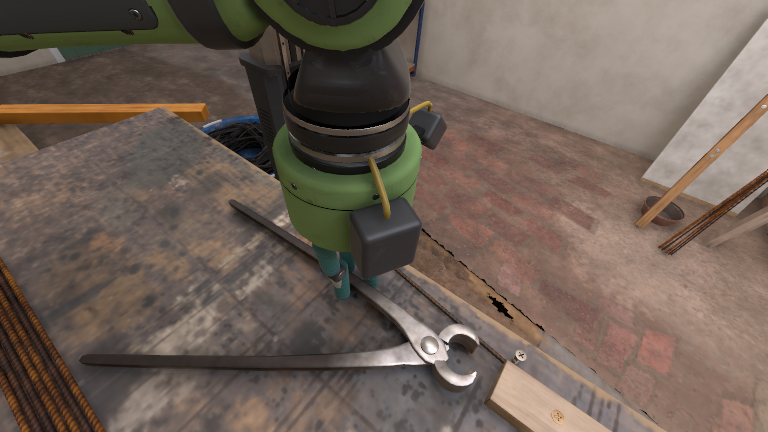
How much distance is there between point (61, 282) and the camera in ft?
0.901

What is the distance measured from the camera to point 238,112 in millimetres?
2171

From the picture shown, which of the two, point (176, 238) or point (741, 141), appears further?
point (741, 141)

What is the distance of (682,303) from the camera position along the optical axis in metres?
1.307

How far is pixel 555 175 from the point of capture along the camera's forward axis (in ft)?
6.135

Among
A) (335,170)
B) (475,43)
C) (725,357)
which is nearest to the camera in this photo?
(335,170)

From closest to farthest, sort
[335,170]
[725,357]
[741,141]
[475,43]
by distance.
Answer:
[335,170]
[725,357]
[741,141]
[475,43]

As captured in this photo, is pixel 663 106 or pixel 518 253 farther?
pixel 663 106

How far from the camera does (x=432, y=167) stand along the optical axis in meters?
1.859

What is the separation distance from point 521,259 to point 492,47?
5.519 feet

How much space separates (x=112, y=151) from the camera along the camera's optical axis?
1.327ft

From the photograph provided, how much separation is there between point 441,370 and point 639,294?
1.563 meters

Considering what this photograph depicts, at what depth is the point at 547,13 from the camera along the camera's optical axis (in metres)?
1.937

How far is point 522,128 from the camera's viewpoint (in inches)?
87.85

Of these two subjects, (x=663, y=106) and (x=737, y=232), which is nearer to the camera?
(x=737, y=232)

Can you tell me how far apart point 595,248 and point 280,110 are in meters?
1.560

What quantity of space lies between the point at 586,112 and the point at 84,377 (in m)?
2.645

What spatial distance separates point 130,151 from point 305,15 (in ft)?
1.464

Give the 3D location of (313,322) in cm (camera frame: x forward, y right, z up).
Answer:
(26.2, -6.1, -9.2)

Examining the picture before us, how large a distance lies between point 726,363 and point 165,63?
403.8cm

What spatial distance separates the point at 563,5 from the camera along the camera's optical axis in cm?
186.8

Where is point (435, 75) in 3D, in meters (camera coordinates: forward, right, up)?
(2.645, 0.452, 1.232)

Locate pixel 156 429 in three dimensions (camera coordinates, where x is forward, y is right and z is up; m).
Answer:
(0.206, -0.155, -0.146)
